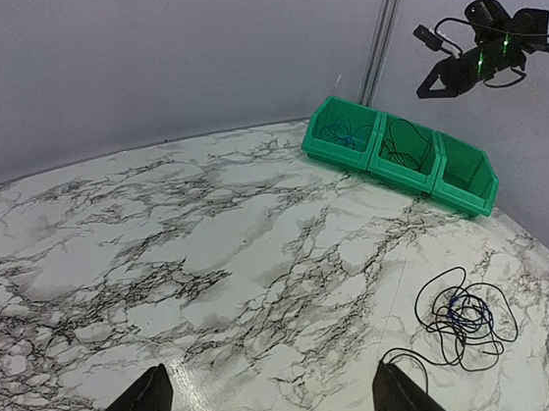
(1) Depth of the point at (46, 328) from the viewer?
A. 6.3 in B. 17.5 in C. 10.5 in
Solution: C.
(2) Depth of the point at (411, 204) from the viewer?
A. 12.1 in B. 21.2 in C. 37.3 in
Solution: B.
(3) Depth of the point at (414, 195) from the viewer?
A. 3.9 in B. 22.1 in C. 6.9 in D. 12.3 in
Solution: B.
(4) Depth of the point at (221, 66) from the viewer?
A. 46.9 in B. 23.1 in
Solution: B.
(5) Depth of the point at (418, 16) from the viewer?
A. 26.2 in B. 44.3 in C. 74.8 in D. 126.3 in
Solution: A.
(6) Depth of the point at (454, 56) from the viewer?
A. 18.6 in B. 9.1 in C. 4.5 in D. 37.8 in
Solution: A.
